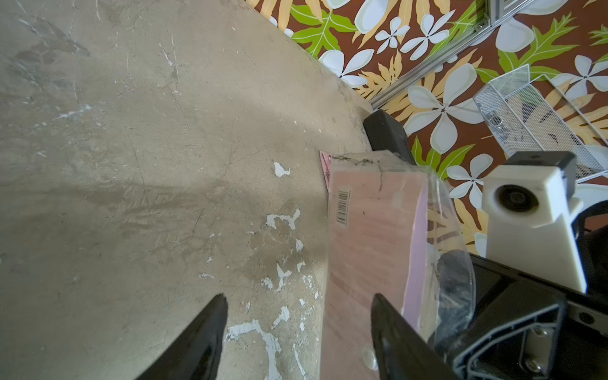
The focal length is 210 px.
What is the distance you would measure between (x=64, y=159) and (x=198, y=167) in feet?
0.290

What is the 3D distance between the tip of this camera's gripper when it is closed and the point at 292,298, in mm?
153

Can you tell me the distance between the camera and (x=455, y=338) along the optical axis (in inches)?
4.76

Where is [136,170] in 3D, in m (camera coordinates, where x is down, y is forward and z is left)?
(-0.013, 0.171, 0.133)

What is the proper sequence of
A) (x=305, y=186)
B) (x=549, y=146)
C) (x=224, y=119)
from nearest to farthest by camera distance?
(x=224, y=119), (x=305, y=186), (x=549, y=146)

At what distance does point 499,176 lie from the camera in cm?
13.8

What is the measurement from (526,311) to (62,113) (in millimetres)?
326

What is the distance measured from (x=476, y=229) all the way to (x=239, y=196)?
0.703 m

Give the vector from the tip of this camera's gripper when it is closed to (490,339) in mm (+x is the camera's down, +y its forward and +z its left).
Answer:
(32, 27, -108)

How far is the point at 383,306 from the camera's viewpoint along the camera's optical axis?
0.085 metres

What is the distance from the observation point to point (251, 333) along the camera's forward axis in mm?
190

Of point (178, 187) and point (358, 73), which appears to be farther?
point (358, 73)

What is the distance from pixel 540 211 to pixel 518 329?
0.216 ft

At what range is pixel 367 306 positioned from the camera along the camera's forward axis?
0.378 feet

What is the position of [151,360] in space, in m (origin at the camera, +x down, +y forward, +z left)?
(0.106, 0.139, 0.098)

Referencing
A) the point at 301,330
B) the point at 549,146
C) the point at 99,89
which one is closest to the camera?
the point at 99,89

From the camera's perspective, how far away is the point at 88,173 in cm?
14.9

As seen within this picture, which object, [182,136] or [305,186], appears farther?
[305,186]

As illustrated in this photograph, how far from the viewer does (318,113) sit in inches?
17.51

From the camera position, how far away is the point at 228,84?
0.927 feet

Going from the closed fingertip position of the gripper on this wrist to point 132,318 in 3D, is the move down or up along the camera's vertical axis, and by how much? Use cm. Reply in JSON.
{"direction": "down", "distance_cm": 3.0}

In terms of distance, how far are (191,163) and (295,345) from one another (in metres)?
0.200

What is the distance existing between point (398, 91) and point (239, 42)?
25.72 inches

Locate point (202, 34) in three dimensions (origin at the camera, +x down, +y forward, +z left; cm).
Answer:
(-18.9, 28.1, 13.2)

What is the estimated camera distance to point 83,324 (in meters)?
0.124

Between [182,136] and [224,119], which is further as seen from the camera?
[224,119]

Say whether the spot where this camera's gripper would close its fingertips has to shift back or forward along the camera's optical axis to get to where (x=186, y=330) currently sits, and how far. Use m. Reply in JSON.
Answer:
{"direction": "back", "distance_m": 0.023}
